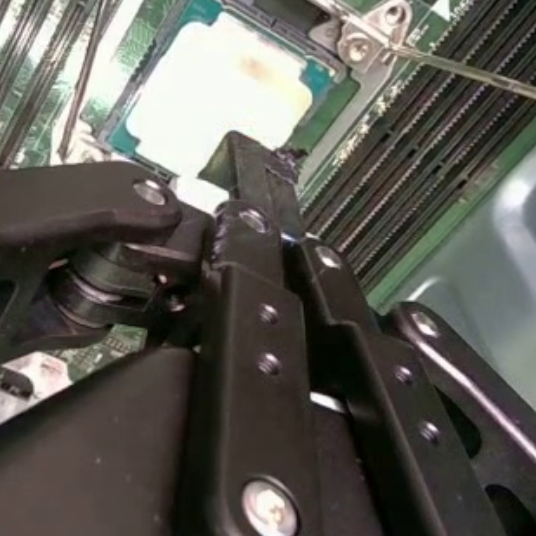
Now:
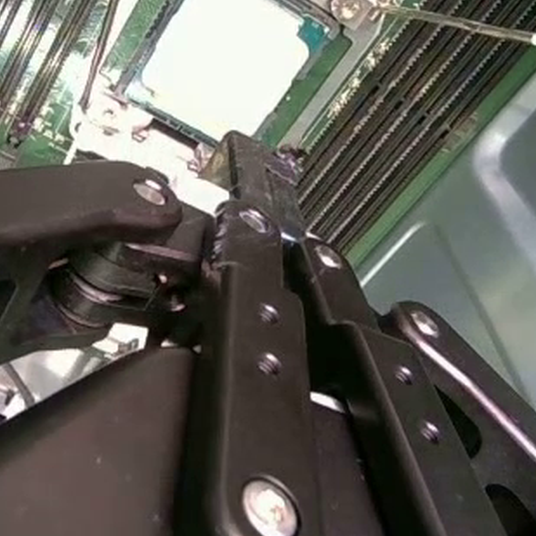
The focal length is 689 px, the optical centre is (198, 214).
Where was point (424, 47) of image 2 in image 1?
[439, 91]
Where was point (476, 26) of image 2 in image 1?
[506, 84]
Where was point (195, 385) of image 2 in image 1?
on the gripper
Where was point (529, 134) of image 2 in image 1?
out of view
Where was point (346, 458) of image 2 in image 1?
on the gripper
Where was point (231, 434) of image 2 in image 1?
on the gripper
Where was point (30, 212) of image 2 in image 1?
on the gripper
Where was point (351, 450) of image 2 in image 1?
on the gripper
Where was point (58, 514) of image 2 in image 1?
on the gripper
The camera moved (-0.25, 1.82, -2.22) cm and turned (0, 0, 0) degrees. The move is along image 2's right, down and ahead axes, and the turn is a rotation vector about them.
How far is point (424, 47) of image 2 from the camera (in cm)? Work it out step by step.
Match in image 1: (439, 91)
Lens distortion: small
Without the rotation = (439, 91) rotated by (0, 0, 0) degrees = (439, 91)
Shift in y = 91 - 47 = 44 px
Pixels from centre = 91 - 214 = -123 px
Depth = (focal length * move down - pixels from centre * move ahead) / shift = (689 * 1.82 - (-123) * (-2.22)) / 44 = (1253.98 - 273.06) / 44 = 980.92 / 44 = 22.3 cm
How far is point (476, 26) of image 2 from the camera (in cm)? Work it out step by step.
Match in image 1: (506, 84)
Lens distortion: small
Without the rotation = (506, 84) rotated by (0, 0, 0) degrees = (506, 84)
Shift in y = 84 - 26 = 58 px
Pixels from centre = 84 - 214 = -130 px
Depth = (focal length * move down - pixels from centre * move ahead) / shift = (689 * 1.82 - (-130) * (-2.22)) / 58 = (1253.98 - 288.6) / 58 = 965.38 / 58 = 16.6 cm
